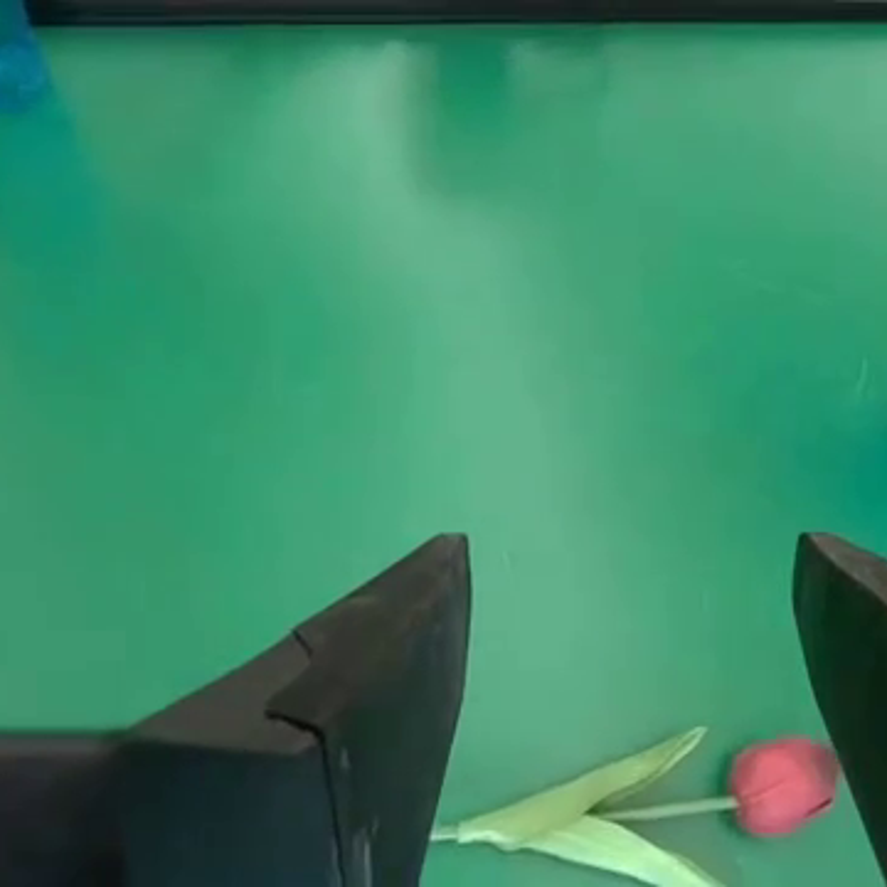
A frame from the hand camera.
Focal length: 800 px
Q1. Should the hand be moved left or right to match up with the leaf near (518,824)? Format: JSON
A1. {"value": "left"}

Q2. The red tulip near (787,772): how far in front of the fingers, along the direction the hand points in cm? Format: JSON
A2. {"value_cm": 15.5}

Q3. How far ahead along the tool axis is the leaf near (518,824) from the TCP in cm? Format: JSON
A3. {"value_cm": 14.3}

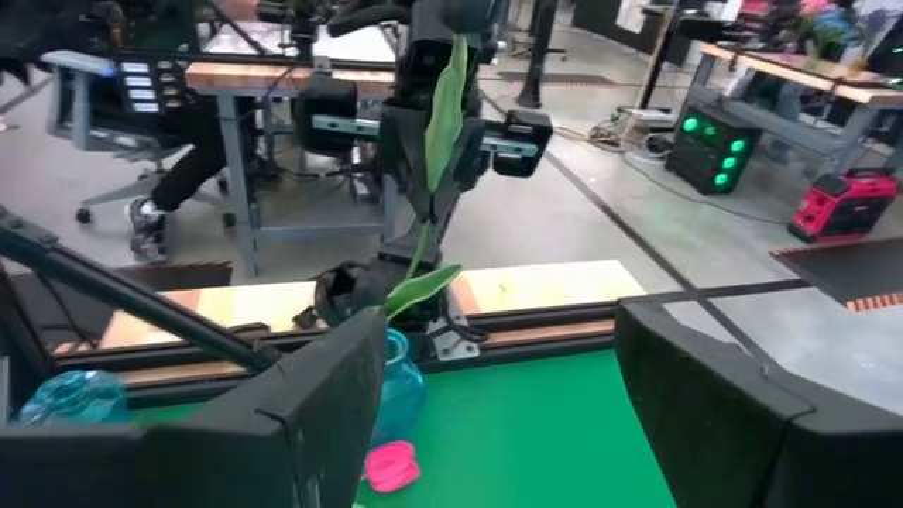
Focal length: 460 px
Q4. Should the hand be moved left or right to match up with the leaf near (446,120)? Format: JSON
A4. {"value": "left"}

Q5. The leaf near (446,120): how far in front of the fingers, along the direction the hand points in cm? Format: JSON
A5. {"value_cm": 20.8}

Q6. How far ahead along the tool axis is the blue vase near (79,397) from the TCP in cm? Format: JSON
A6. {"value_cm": 21.1}

